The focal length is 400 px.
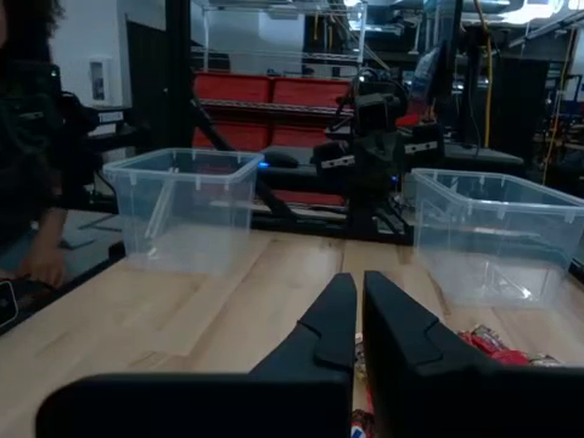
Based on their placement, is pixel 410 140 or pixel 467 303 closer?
pixel 467 303

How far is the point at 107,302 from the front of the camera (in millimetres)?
493

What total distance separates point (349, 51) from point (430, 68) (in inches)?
149.92

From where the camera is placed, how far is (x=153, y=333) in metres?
0.430

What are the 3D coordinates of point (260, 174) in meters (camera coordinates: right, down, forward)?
(-0.084, -0.122, 1.100)

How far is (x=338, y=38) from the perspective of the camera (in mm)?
4573

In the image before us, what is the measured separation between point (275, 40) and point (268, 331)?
4655 millimetres

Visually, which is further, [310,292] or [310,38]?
[310,38]

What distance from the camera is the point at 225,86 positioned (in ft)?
8.716

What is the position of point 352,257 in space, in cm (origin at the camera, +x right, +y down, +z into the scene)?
(10.4, 6.6, 67.3)

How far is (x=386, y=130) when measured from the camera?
57.6 cm

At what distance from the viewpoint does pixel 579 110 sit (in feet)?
14.981

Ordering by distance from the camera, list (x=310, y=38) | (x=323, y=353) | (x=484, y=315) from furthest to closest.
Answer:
1. (x=310, y=38)
2. (x=484, y=315)
3. (x=323, y=353)

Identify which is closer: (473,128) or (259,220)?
(259,220)

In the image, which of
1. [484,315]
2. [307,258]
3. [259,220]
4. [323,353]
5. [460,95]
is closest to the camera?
[323,353]

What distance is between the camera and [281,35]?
453.6 cm

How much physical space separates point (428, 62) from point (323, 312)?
1.247m

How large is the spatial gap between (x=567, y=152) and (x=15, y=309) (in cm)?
523.7

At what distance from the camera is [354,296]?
3.52 inches

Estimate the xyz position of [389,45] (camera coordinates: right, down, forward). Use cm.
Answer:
(117.5, -207.2, 467.3)

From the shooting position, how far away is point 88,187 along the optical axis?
86.0 cm

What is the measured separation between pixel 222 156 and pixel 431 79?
0.704 metres

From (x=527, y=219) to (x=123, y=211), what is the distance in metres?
0.520
